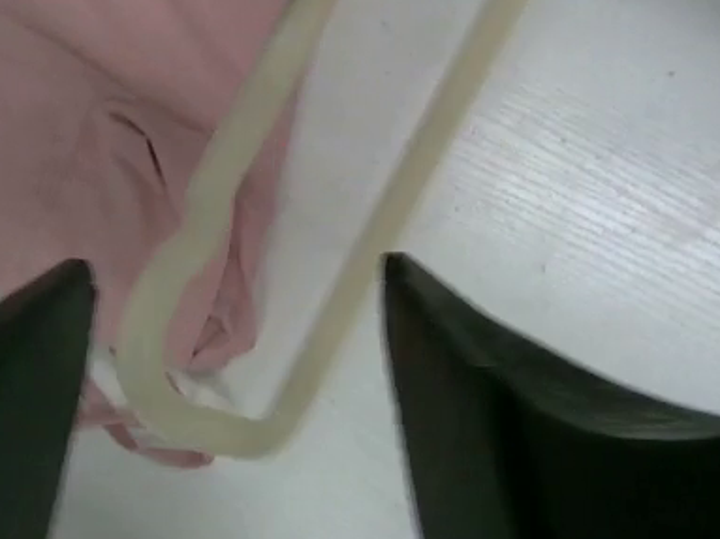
What's the distance from the claw tips to the pink cloth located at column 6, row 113? In cm, please.
26.6 centimetres
